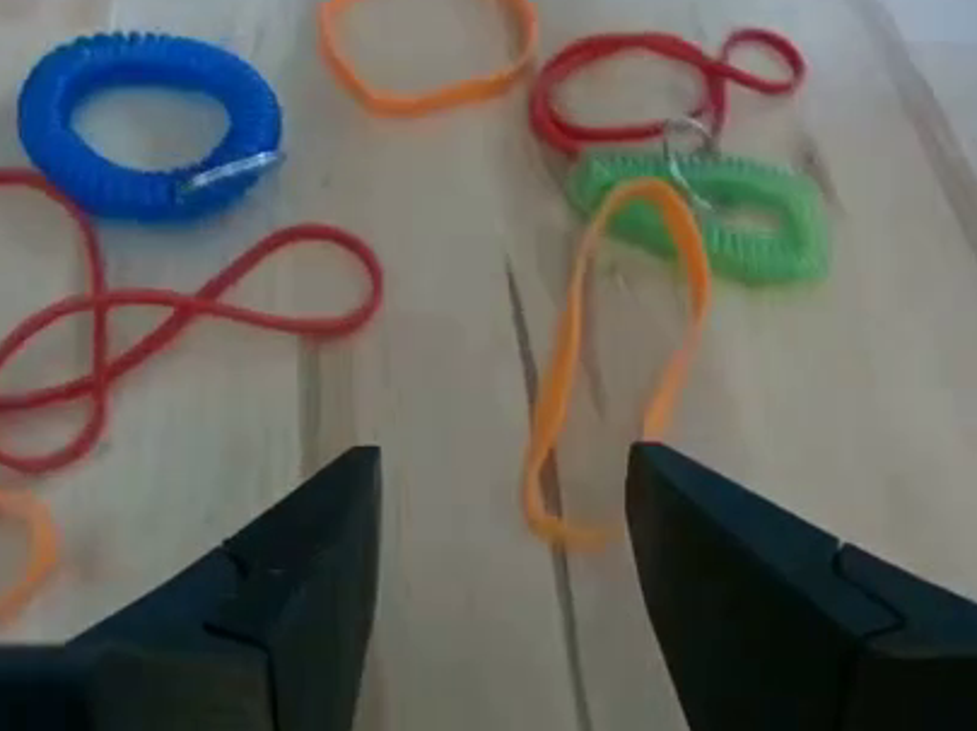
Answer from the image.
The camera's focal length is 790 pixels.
Which half of the photo would a careless crop have to discard to lose the blue coil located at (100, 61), left or right?

left

From this camera angle, which side of the orange strip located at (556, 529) should you avoid searching to find the blue coil: left or right?

right

